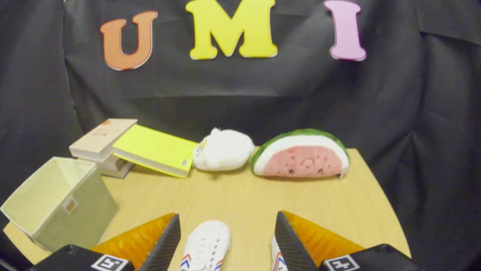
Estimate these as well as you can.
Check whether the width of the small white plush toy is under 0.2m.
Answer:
Yep.
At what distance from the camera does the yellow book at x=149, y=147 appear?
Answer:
Approximately 0.606m.
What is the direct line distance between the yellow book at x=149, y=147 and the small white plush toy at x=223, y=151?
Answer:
Approximately 0.244m.
